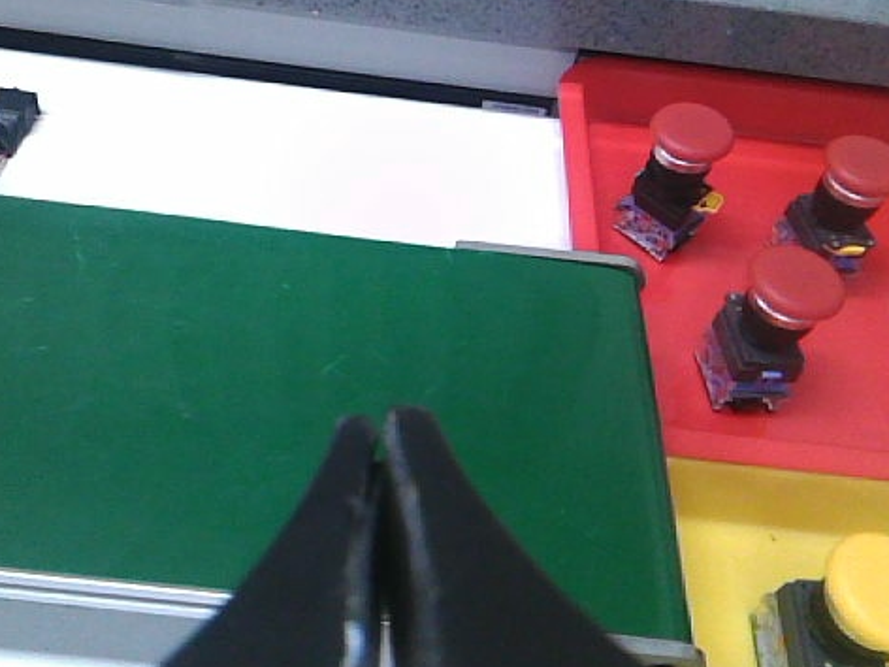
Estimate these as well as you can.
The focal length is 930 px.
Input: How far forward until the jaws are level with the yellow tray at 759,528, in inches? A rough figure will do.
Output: 9in
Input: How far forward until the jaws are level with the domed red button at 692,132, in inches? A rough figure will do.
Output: 13in
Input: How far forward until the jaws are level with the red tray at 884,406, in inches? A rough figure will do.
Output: 11in
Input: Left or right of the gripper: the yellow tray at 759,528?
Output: right
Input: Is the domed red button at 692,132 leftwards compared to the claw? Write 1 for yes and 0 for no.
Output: 0
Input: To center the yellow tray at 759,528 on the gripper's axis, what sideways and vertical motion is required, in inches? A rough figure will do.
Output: right 6in / down 7in
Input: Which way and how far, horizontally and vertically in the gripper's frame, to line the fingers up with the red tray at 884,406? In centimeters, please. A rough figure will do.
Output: right 23cm / down 15cm
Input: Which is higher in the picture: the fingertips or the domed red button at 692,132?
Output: the domed red button at 692,132
